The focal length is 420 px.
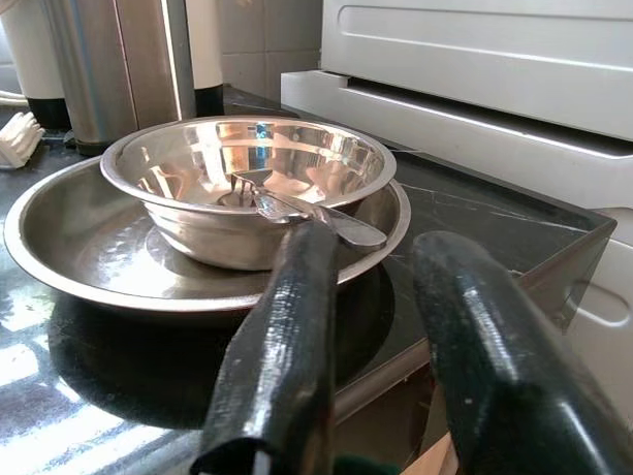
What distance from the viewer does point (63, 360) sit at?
0.157 m

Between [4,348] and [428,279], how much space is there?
16.7 centimetres

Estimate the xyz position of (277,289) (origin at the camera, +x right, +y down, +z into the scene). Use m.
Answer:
(-0.007, 0.009, 0.071)

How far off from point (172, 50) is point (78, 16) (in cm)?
7.2

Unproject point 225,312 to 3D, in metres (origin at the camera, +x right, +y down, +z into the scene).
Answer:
(-0.034, 0.028, 0.154)

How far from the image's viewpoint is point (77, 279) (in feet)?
0.650

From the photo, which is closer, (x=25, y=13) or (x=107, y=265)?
(x=107, y=265)

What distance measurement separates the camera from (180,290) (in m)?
0.200

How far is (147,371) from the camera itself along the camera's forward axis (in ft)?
0.515

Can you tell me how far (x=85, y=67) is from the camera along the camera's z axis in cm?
33.4

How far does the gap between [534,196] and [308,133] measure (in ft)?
0.632

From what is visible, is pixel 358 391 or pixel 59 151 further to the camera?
pixel 59 151

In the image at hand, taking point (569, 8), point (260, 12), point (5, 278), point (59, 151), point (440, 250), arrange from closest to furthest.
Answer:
point (440, 250) < point (5, 278) < point (569, 8) < point (59, 151) < point (260, 12)

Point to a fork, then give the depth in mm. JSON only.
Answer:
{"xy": [292, 208], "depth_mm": 192}

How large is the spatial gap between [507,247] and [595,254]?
8.3 centimetres

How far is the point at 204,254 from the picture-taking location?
0.676ft

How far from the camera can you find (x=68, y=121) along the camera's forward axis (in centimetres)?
42.2

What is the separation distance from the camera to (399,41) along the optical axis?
44.7cm
